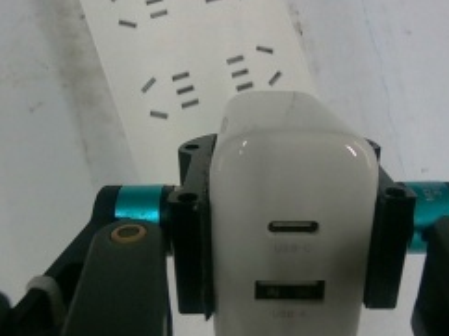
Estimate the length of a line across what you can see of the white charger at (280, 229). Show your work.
Actual span: about 3.3 cm
Endpoints: (212, 229), (370, 229)
Span in pixels = 370 - 212 = 158 px
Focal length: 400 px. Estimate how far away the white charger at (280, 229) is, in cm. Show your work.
Depth = focal length * actual span / span in pixels = 400 * 3.3 / 158 = 8.4 cm
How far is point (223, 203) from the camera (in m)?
0.08
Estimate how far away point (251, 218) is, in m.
0.08
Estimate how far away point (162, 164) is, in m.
0.17
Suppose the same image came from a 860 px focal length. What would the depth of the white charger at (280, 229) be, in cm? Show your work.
Depth = focal length * actual span / span in pixels = 860 * 3.3 / 158 = 18.0 cm
